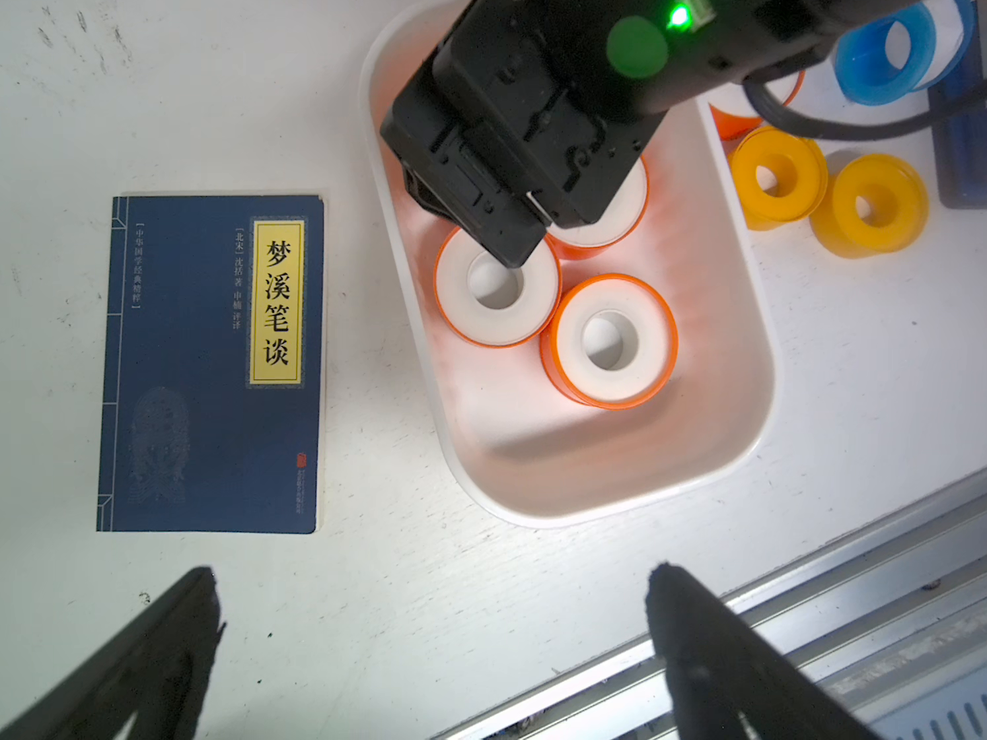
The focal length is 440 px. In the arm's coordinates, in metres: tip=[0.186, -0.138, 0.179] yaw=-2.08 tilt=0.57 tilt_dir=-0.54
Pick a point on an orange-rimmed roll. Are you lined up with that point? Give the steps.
Orange-rimmed roll: at (610, 336)
Spot straight below the gripper: (443, 459)
Offset right in the image ≈ 0.102 m
Offset up in the image ≈ 0.068 m
Image right, in the arm's axes = (cos(yaw), sin(yaw)) = (cos(-2.08), sin(-2.08)) = (-0.487, -0.873)
Image up, in the arm's axes = (-sin(yaw), cos(yaw)) = (0.873, -0.487)
Move = offset right × image right + offset up × image up = 0.102 × (-0.487, -0.873) + 0.068 × (0.873, -0.487) = (0.010, -0.122) m
Target = tip + move = (0.186, -0.138) + (0.010, -0.122) = (0.196, -0.260) m
Length of the move = √(0.010² + (-0.122)²) = 0.122 m
Lined up (within 0.02 m)? 0.122 ≥ 0.02, so no
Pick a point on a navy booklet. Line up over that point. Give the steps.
Navy booklet: at (214, 298)
Spot straight below the gripper: (443, 459)
Offset right in the image ≈ -0.135 m
Offset up in the image ≈ 0.090 m
Image right, in the arm's axes = (cos(yaw), sin(yaw)) = (cos(-2.08), sin(-2.08)) = (-0.487, -0.873)
Image up, in the arm's axes = (-sin(yaw), cos(yaw)) = (0.873, -0.487)
Move = offset right × image right + offset up × image up = -0.135 × (-0.487, -0.873) + 0.090 × (0.873, -0.487) = (0.144, 0.074) m
Target = tip + move = (0.186, -0.138) + (0.144, 0.074) = (0.330, -0.064) m
Length of the move = √(0.144² + 0.074²) = 0.162 m
Lined up before the move (within 0.02 m)? 0.162 ≥ 0.02, so no
